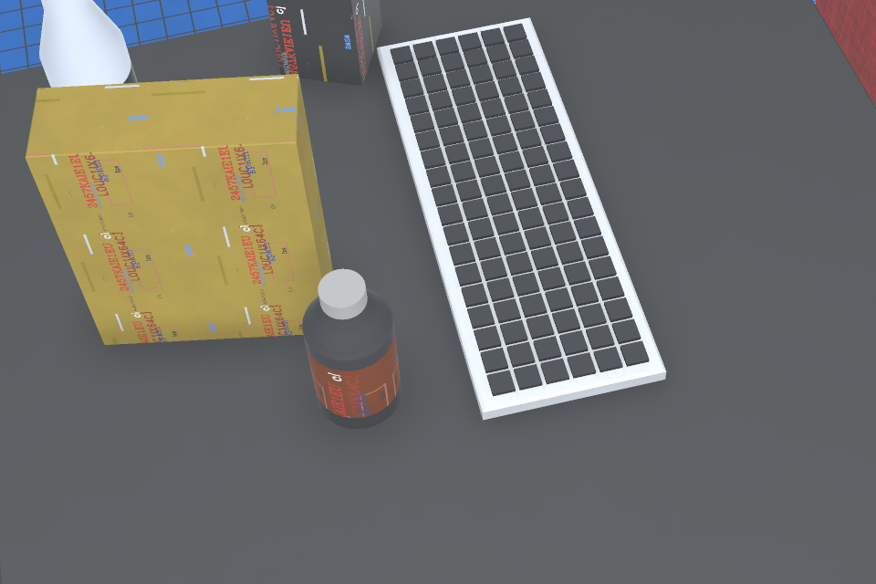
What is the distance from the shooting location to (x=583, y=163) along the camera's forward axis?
109.4 centimetres

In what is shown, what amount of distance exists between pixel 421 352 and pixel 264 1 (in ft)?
4.078

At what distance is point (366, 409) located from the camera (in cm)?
96.5

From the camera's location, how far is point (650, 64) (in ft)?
3.841

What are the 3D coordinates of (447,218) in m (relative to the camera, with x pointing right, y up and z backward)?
(0.007, 0.054, -1.066)

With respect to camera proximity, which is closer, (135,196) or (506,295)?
(135,196)

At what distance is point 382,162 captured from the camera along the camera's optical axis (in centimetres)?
112.2

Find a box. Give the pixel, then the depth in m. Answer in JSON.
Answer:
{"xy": [184, 204], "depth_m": 0.907}

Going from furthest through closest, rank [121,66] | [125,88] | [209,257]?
[121,66]
[209,257]
[125,88]

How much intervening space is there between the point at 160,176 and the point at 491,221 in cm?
27.9

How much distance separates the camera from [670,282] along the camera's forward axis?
104.4 centimetres

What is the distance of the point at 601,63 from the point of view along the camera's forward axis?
117.4cm

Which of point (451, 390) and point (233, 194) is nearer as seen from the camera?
point (233, 194)

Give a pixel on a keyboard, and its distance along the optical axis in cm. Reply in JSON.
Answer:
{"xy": [516, 222], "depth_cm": 106.1}

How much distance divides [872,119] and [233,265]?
519mm

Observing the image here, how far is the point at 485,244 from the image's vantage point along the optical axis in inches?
41.35

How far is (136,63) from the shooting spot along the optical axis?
1197 mm

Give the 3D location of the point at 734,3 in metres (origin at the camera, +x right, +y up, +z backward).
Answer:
(0.249, 0.243, -1.207)

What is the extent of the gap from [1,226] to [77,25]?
0.202m
